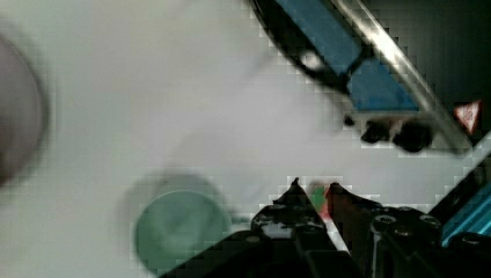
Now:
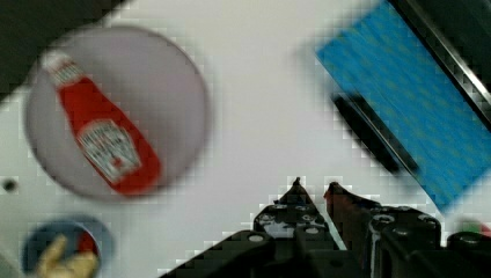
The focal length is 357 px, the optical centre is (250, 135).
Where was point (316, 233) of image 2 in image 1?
on the gripper
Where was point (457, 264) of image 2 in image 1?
on the gripper
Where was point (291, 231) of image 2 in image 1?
on the gripper
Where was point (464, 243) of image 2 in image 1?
on the gripper
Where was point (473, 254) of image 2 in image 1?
on the gripper
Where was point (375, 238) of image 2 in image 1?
on the gripper
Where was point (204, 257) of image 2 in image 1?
on the gripper
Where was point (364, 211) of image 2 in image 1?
on the gripper
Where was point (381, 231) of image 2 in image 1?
on the gripper
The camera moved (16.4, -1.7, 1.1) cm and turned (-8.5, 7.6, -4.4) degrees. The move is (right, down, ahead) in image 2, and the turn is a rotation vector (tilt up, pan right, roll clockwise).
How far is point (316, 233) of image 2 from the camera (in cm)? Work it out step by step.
In image 1: it moves with the camera, so can't triangulate
Depth: about 11.2 cm
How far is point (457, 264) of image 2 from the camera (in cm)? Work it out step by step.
In image 1: it moves with the camera, so can't triangulate
Depth: about 8.5 cm
